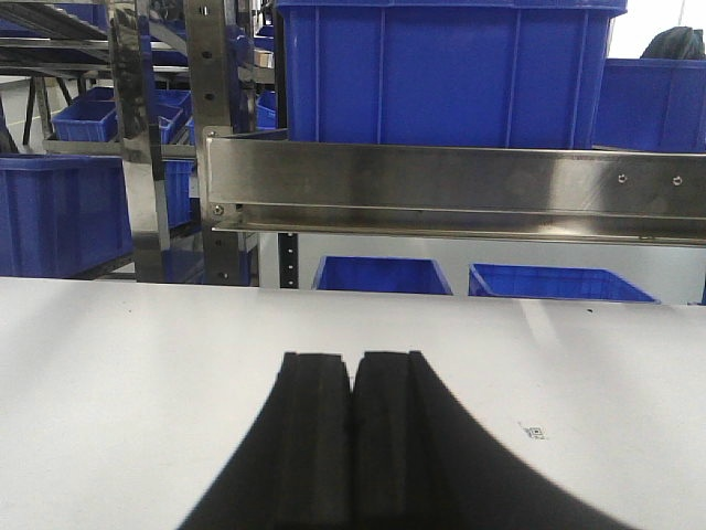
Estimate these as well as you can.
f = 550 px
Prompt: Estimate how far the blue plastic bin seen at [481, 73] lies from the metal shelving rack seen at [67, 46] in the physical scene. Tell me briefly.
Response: approx 789mm

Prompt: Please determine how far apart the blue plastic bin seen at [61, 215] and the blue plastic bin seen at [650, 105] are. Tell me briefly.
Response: ~1049mm

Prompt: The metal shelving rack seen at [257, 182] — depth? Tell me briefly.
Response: 596mm, roughly.

